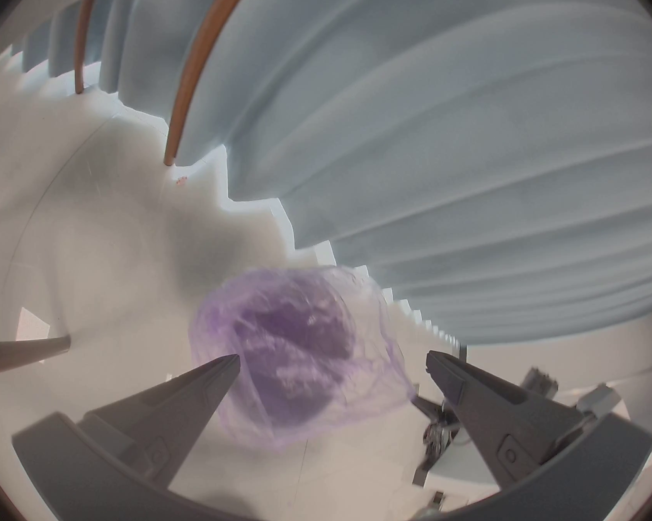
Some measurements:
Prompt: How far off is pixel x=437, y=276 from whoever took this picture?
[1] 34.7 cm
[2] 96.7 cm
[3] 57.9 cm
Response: 3

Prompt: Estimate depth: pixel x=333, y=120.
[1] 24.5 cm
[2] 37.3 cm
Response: 1

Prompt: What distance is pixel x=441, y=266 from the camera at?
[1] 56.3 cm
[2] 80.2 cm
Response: 1

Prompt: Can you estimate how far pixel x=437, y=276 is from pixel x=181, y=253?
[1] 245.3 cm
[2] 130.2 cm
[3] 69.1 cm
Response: 3

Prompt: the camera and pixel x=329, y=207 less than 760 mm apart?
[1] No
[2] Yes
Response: 2

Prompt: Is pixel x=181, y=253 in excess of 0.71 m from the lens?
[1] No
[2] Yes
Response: 1

